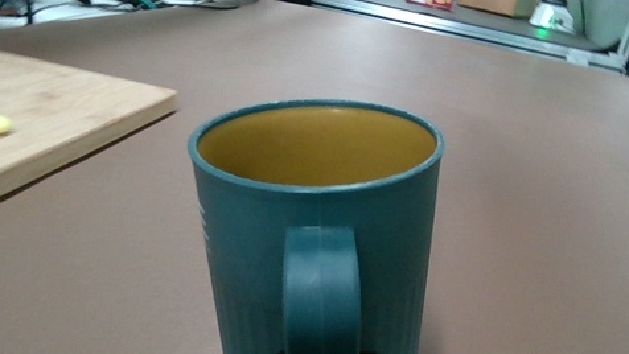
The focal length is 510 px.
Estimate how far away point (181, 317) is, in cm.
21.9
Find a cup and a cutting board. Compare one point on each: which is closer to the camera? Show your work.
Cup: pixel (319, 189), depth ≈ 13.2 cm
Cutting board: pixel (66, 111), depth ≈ 36.0 cm
Depths: 13.2 < 36.0
Closer to the camera: cup
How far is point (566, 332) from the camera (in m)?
0.262
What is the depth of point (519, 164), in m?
0.499
